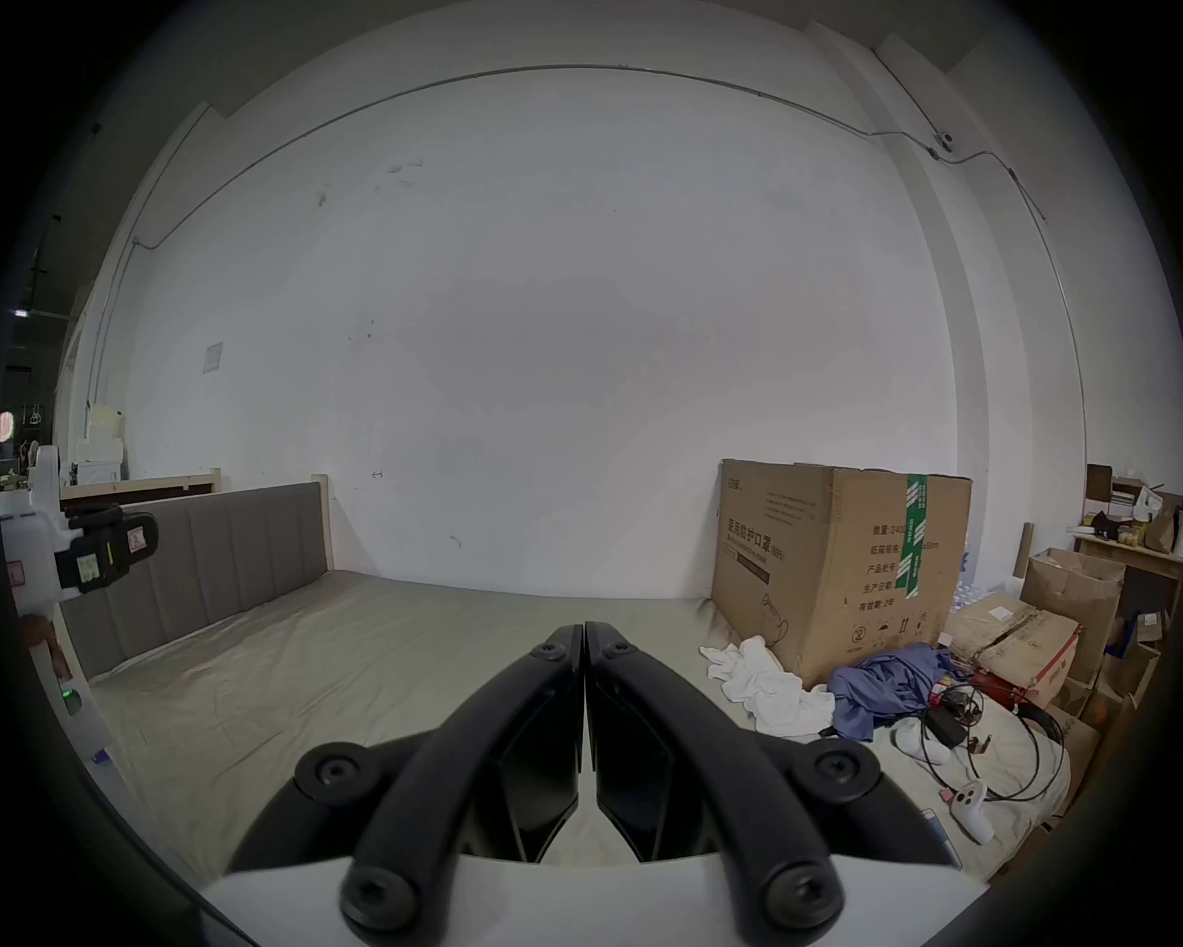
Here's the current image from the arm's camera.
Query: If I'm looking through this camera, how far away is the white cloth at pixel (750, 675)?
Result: 62.2cm
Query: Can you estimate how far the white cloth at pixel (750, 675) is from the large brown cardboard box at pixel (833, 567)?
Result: 28.8cm
